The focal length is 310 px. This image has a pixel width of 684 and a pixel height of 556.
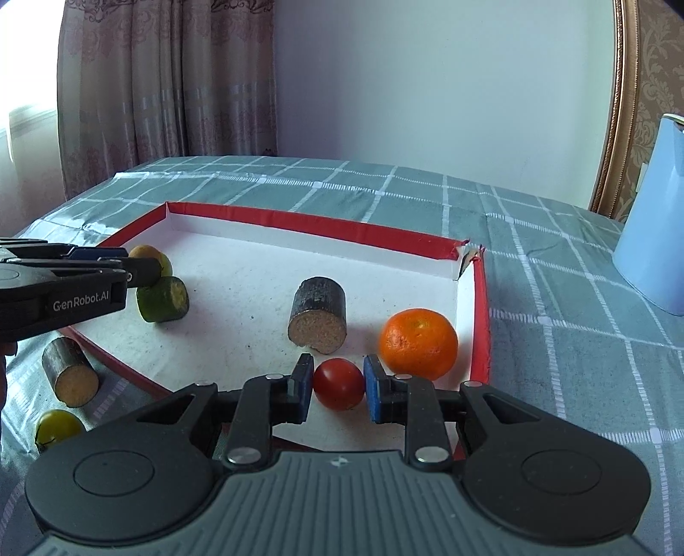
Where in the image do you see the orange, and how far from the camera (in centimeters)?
(418, 343), 16.4 centimeters

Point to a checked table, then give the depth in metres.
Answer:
(556, 325), 0.216 metres

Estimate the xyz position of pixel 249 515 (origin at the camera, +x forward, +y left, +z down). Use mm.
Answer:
(40, 14, 37)

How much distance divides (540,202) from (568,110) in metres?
0.528

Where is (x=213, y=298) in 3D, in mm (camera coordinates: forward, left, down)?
(234, 96, 11)

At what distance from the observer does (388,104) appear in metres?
0.979

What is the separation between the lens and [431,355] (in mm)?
161

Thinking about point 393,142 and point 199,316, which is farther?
point 393,142

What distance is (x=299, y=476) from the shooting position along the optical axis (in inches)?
2.00

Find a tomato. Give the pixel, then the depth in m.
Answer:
(339,383), 0.126 m

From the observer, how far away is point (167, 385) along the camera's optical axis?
168 millimetres

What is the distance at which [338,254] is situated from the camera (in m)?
0.282

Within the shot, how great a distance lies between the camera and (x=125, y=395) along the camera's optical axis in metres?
0.158

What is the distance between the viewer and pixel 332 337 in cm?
18.8

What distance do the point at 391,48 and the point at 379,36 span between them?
2.51 inches

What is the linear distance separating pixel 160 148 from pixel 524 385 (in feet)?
3.443

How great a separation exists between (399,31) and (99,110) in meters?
0.988

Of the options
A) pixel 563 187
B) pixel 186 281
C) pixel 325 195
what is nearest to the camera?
pixel 186 281

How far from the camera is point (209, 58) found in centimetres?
81.4

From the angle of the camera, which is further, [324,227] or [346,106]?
[346,106]
